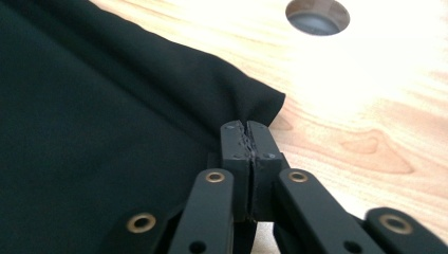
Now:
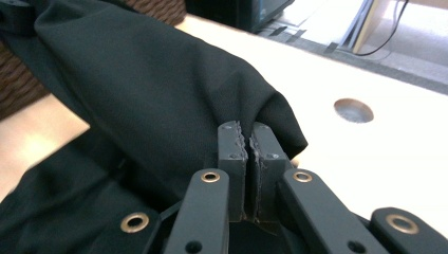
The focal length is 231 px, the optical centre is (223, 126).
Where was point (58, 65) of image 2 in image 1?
out of view
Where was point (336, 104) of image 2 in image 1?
[289, 10]
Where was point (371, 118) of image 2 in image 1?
[345, 23]
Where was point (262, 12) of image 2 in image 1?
out of view
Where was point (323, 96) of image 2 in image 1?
[269, 0]
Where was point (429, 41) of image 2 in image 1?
out of view
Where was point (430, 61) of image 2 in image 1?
out of view
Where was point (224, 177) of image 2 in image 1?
on the gripper
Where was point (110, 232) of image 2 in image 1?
on the gripper
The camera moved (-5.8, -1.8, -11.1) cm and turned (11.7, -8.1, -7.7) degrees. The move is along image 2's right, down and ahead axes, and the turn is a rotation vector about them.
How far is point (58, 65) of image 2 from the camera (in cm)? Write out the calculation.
Match in image 1: out of view, so can't triangulate
Depth ≈ 17.0 cm
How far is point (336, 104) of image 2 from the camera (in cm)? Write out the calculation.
Match in image 1: (289, 10)
Lens distortion: small
Corrected for the turn = (289, 10) rotated by (-11.7, 8.1, 7.7) degrees = (331, 71)
Disparity in y = 71 − 104 = -33 px
Pixels from centre = 71 − 126 = -55 px
Depth = (focal length × move down − pixels from centre × move ahead) / disparity = (231 × (-1.8) − (-55) × (-11.1)) / (-33) = (-415.8 − 610.5) / (-33) = -1026.3 / (-33) = 31.1 cm
